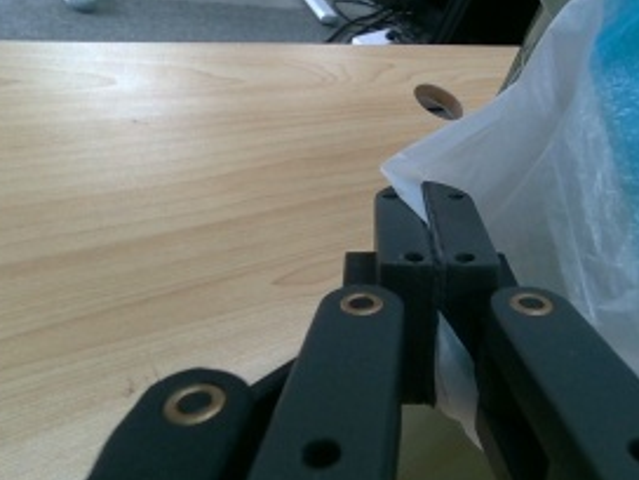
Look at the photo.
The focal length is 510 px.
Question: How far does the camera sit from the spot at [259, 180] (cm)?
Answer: Approx. 32.0 cm.

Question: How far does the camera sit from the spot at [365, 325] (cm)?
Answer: Approx. 7.3 cm.

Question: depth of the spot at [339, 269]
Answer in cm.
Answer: Approx. 29.4 cm.

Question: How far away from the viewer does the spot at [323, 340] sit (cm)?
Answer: Approx. 7.0 cm.

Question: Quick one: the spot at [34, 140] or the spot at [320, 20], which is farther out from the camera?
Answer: The spot at [320, 20].

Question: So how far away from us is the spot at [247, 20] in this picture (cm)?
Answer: Approx. 164.8 cm.

